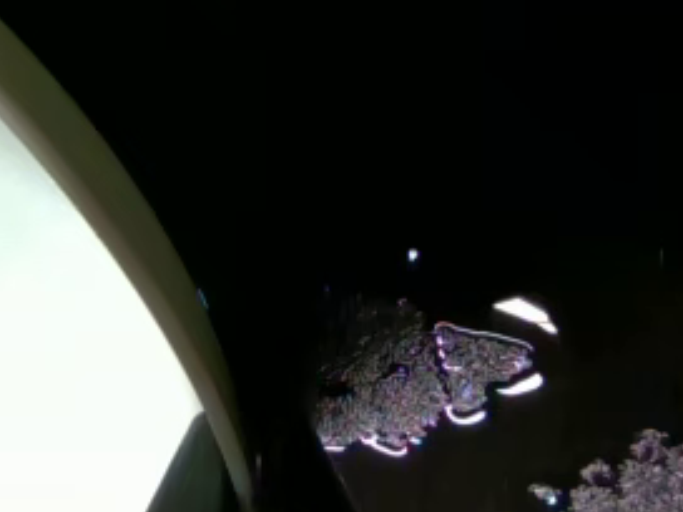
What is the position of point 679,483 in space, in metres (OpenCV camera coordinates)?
(0.037, 0.025, 0.100)

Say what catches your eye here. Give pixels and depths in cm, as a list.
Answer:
- tray floor (639, 106): 7.7 cm

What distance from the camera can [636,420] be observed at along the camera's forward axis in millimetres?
96

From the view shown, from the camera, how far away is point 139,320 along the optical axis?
95mm

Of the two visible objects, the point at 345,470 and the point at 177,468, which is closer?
the point at 177,468

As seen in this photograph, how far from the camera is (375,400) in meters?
0.099

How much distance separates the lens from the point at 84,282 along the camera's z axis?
93 millimetres

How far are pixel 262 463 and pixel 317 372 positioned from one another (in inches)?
0.48

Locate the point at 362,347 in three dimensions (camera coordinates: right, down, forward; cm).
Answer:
(0.2, 1.0, 9.5)

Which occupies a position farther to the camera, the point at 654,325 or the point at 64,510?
the point at 64,510

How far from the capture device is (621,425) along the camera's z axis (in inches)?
3.80

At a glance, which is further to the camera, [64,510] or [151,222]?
[64,510]

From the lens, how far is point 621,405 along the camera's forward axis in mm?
95

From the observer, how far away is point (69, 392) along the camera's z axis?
0.104 m

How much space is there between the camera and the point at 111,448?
0.355ft
